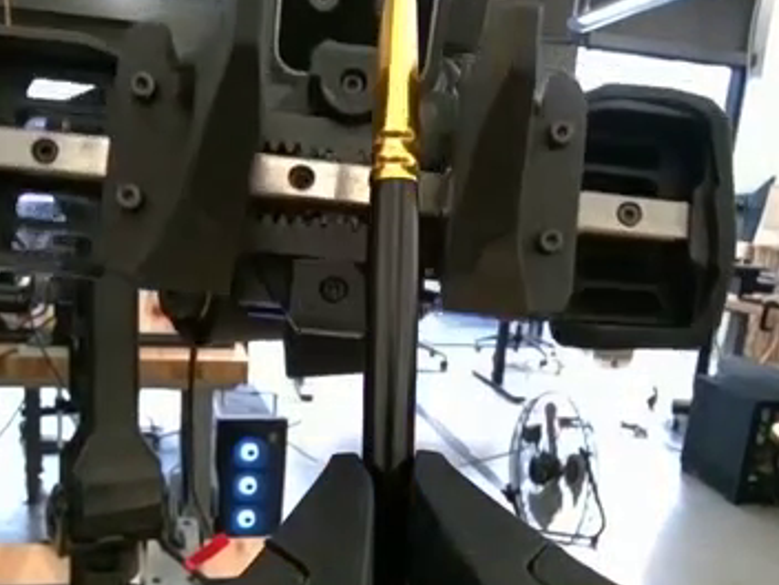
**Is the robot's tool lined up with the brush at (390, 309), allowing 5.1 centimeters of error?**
Yes.

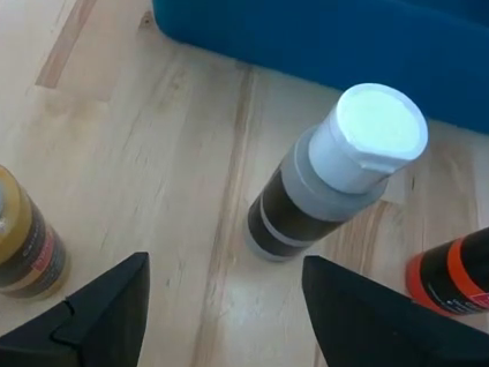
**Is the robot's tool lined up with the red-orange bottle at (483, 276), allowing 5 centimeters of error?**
No.

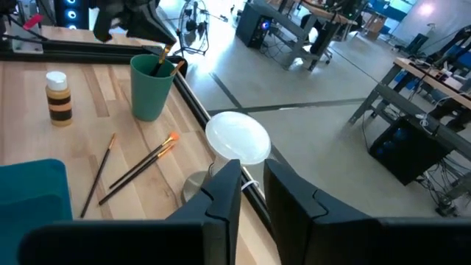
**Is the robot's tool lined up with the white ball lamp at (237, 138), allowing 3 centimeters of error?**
No.

